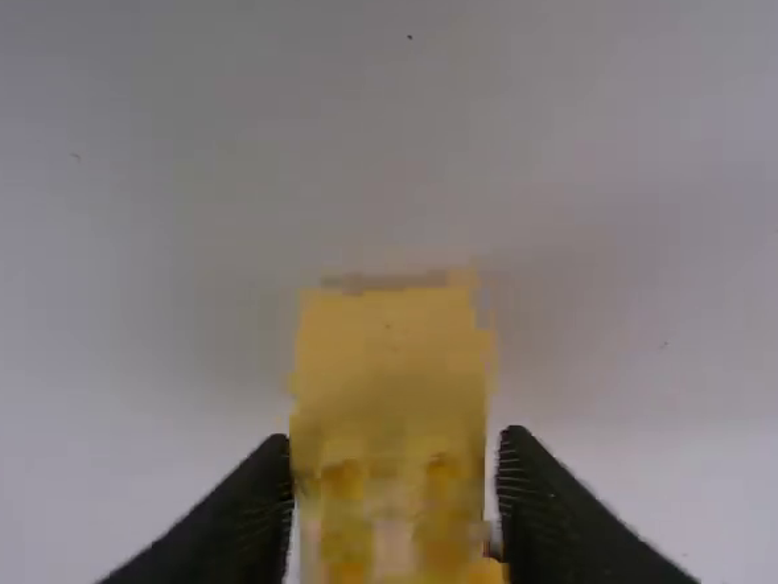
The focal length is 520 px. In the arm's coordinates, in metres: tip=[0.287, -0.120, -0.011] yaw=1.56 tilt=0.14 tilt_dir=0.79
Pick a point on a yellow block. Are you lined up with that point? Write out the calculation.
Yellow block: pixel (391, 378)
Spot straight below the gripper: (398, 458)
Gap right in the picture ≈ -0.001 m
Gap up in the picture ≈ 0.021 m
Picture right, in the arm's axes = (cos(yaw), sin(yaw)) = (cos(1.56), sin(1.56)) = (0.011, 1.000)
Picture up, in the arm's axes = (-sin(yaw), cos(yaw)) = (-1.000, 0.011)
Move = gap right × picture right + gap up × picture up = -0.001 × (0.011, 1.000) + 0.021 × (-1.000, 0.011) = (-0.021, -0.001) m
Target = tip + move = (0.287, -0.120) + (-0.021, -0.001) = (0.266, -0.121) m
Length of the move = √((-0.021)² + (-0.001)²) = 0.021 m
Lined up (within 0.02 m)? 0.021 ≥ 0.02, so no
